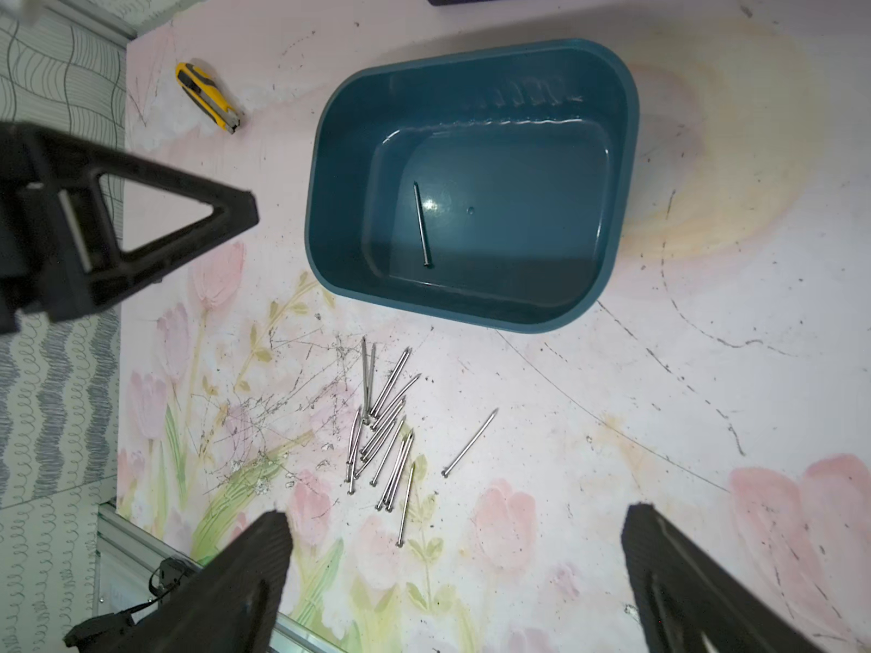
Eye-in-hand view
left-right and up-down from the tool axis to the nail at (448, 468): Left by 0.5 cm and down by 16.2 cm
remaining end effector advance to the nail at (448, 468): 16.8 cm
